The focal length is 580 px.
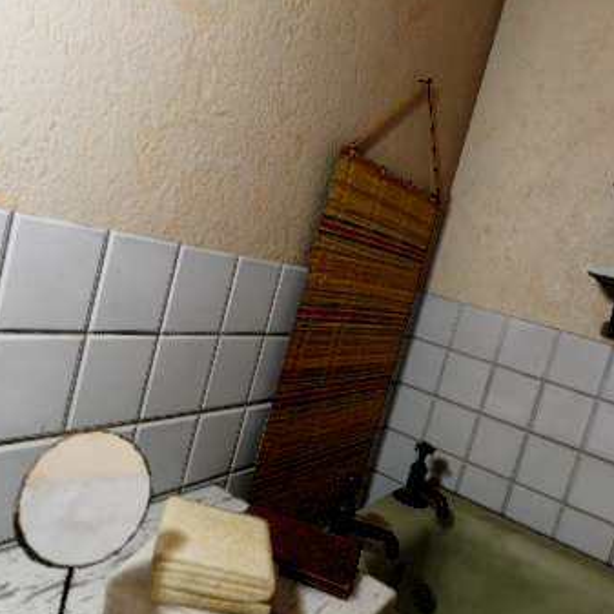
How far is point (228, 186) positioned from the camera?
47.1 inches

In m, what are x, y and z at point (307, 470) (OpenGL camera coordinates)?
(0.00, -0.50, -1.80)

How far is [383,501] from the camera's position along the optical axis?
1908mm

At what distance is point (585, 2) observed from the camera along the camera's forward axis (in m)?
2.01

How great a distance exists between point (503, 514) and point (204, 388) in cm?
131

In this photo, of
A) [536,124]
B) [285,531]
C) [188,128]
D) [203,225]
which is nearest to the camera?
[188,128]

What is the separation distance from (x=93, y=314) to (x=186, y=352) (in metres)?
0.27

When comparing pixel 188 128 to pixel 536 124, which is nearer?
pixel 188 128

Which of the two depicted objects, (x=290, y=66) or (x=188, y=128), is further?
(x=290, y=66)

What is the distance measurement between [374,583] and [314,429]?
61 centimetres

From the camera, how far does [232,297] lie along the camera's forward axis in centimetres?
131

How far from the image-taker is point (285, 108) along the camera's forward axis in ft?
4.19

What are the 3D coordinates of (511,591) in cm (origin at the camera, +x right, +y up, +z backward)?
(66, -92, -190)

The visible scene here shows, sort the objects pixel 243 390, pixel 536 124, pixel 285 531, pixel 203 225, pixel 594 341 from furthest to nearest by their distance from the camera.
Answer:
pixel 536 124 → pixel 594 341 → pixel 243 390 → pixel 285 531 → pixel 203 225

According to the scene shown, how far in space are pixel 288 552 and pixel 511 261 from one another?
137cm

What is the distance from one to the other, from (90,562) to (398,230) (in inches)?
55.0

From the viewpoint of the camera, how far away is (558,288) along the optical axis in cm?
201

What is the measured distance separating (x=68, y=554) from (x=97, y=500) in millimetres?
67

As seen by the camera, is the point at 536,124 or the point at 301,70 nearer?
the point at 301,70

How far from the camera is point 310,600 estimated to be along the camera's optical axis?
108 centimetres

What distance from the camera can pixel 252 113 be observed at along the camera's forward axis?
1196 millimetres

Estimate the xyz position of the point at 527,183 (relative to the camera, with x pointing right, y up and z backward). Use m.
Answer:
(0.78, 0.44, -2.08)

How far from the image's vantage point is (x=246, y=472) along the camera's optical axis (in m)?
1.57
